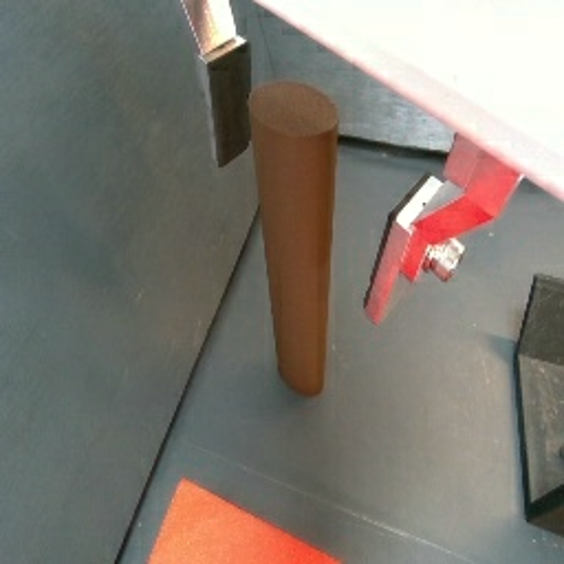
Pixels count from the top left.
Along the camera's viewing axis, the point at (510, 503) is 19.1 centimeters out.
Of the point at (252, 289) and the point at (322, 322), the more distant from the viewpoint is the point at (252, 289).
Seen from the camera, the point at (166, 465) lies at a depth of 21.4 centimeters.
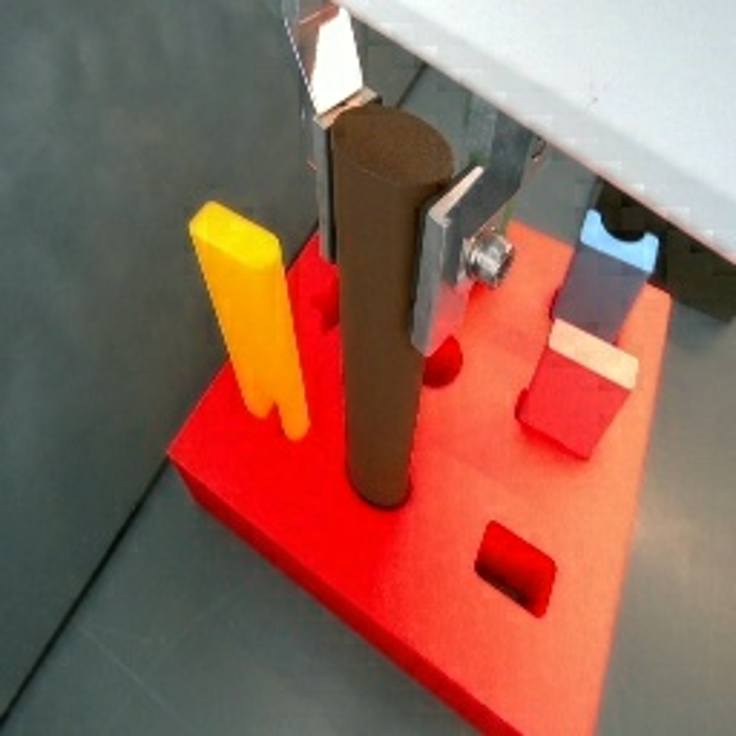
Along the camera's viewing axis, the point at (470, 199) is 11.3 centimeters out.
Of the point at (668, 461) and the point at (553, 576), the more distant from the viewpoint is the point at (668, 461).
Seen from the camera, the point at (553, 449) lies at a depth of 24.5 centimeters.
